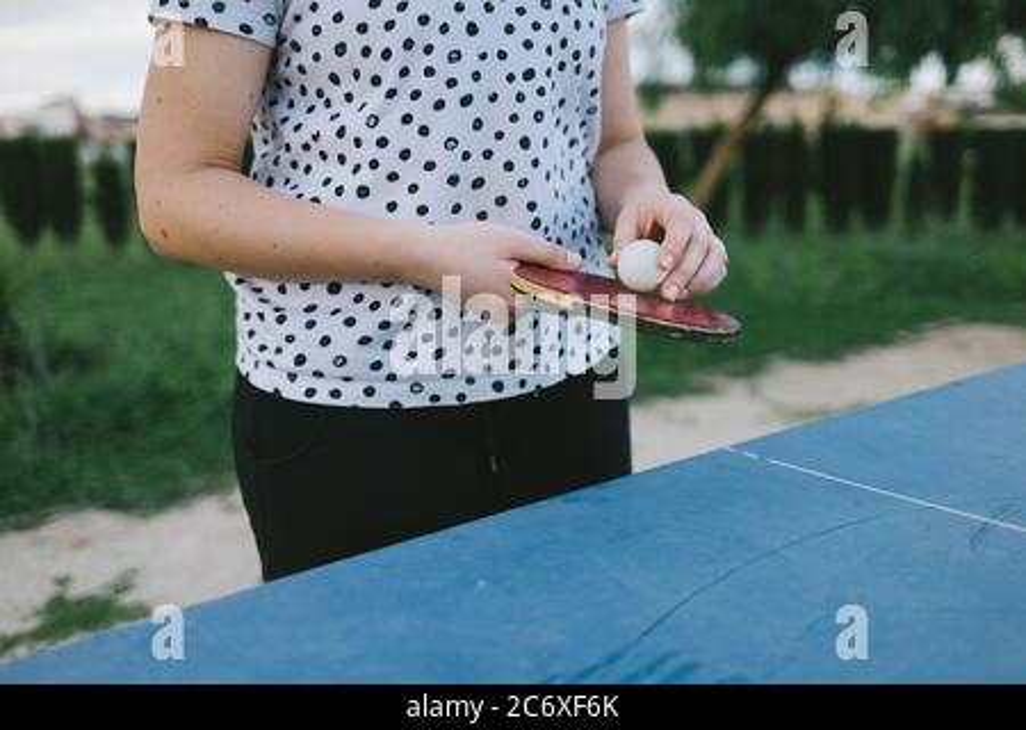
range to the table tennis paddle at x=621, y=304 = 1.33 meters.
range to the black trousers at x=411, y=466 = 1.46 meters.
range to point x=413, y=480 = 1.46 meters.
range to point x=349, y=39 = 1.39 meters.
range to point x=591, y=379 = 1.58 meters.
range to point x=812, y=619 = 1.27 meters.
